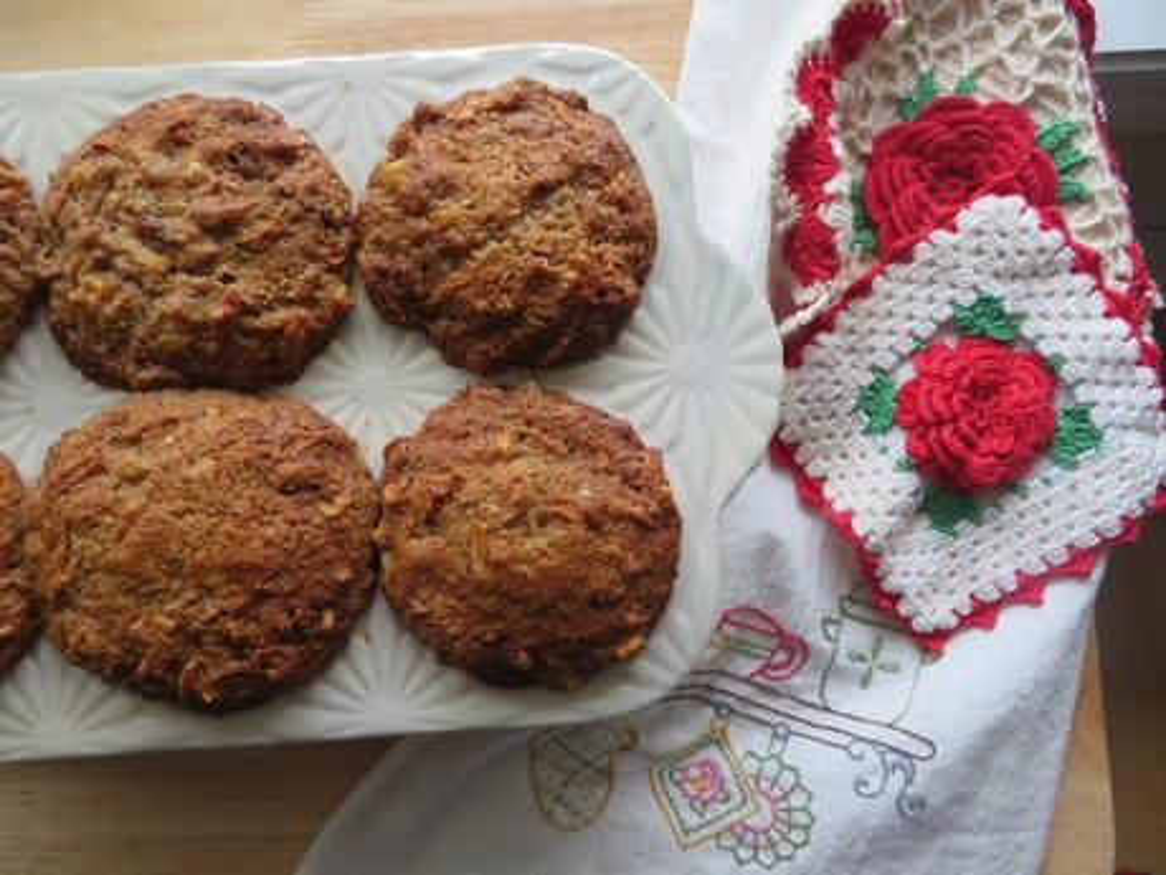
What's the camera's distance to the baked muffin at 204,546?
a: 196.5 cm
b: 92.8 cm
c: 20.7 cm
d: 43.8 cm
=> d
Distance from the surface at 885,343 to the surface at 366,209?
a: 8.5 cm
b: 25.5 cm
c: 14.7 cm
d: 44.3 cm
=> c
Depth of the red crochet rose at 954,166 from the viewer?
a: 87.7 cm
b: 51.5 cm
c: 149.4 cm
d: 254.5 cm
=> b
Is the gap between the camera and the surface at 219,11 smaller than 40 cm?
a: Yes
b: No
=> b
What is the true 3D distance from the baked muffin at 204,546 to the red crochet rose at 954,166?
a: 41.9 cm
b: 76.1 cm
c: 23.1 cm
d: 12.7 cm
=> c
Measure how far the surface at 219,11 and the surface at 351,224 are from each other.
a: 6.1 cm
b: 37.3 cm
c: 11.2 cm
d: 20.4 cm
=> c
What's the depth to the surface at 351,224?
a: 27.7 cm
b: 16.5 cm
c: 46.4 cm
=> c
What is the depth value of the surface at 366,209?
a: 65.0 cm
b: 46.1 cm
=> b
